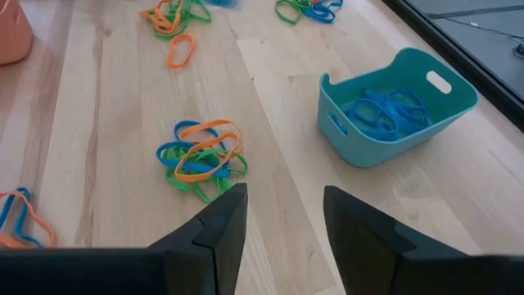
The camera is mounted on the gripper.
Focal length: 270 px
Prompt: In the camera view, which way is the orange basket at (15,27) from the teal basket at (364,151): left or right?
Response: Left

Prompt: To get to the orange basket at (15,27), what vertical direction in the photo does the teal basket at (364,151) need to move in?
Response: Up

